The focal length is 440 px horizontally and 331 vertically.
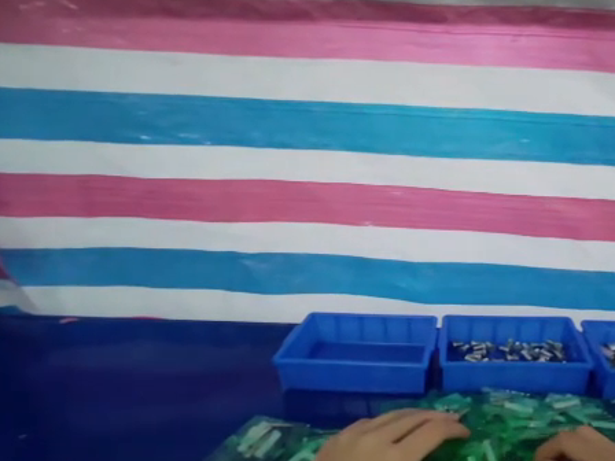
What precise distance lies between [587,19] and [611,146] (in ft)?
0.580

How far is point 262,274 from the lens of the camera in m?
0.647

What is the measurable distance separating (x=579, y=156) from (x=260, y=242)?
1.389 feet

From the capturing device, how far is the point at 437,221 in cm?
53.6

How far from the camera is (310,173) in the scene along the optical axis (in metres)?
0.547

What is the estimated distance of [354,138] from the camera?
513 mm

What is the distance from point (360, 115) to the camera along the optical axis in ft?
1.611

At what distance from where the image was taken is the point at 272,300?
2.173 ft

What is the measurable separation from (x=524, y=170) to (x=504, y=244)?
0.130 meters

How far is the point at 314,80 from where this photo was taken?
487mm

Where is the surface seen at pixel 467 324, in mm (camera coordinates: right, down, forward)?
(175, 142, 478)

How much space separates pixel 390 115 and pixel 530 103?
155mm

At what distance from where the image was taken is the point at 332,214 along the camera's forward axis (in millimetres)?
575

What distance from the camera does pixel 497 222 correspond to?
509 millimetres

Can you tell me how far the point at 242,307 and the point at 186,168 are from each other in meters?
0.253

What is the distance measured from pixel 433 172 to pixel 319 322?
0.263m

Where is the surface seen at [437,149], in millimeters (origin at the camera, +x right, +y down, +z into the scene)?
(145, -124, 487)

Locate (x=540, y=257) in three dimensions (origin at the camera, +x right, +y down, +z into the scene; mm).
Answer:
(283, 50, 498)
